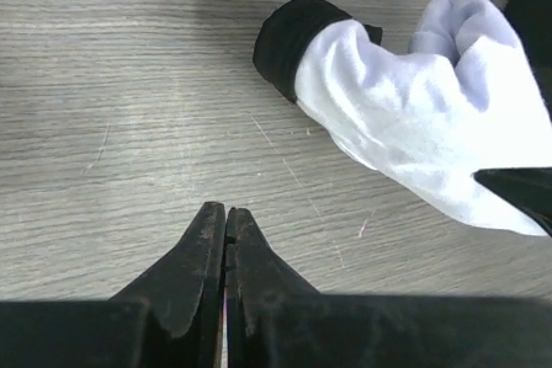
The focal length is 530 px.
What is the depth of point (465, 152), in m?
0.166
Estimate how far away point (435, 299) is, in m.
0.034
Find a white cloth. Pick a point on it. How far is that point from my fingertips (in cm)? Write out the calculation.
Where the fingertips would meet: pixel (222, 212), depth ≈ 14.9 cm
White cloth: pixel (433, 113), depth ≈ 15.8 cm
Forward = object depth - fingertip depth = 15.8 - 14.9 = 0.9 cm
Right of the fingertips ≈ 6.2 cm
Down from the fingertips ≈ -2.8 cm
Straight-line distance = √(forward² + right² + down²) = √(0.9² + 6.2² + (-2.8)²) = 6.9 cm
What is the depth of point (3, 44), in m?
0.191
